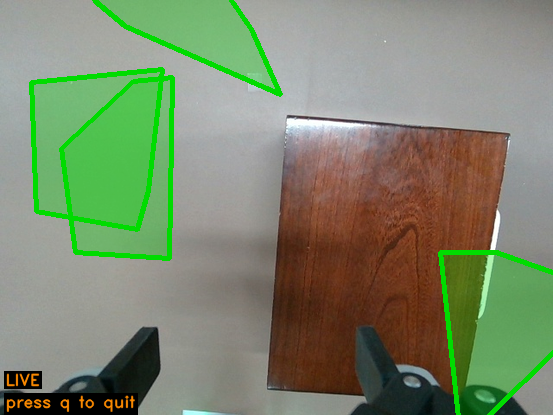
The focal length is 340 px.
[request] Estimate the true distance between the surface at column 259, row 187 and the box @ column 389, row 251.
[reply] 273 mm.
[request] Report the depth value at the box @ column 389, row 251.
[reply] 398 mm.
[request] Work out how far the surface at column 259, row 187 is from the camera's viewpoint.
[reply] 595 mm.
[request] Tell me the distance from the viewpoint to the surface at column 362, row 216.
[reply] 391 mm.
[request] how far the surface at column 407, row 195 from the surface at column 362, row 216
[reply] 57 mm.
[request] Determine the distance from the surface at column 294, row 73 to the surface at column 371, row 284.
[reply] 371 mm.
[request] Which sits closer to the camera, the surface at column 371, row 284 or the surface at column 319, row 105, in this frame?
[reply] The surface at column 371, row 284.
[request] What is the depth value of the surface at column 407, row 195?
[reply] 387 mm.
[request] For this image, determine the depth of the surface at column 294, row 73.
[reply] 565 mm.
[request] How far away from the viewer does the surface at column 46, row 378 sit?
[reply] 651 mm.
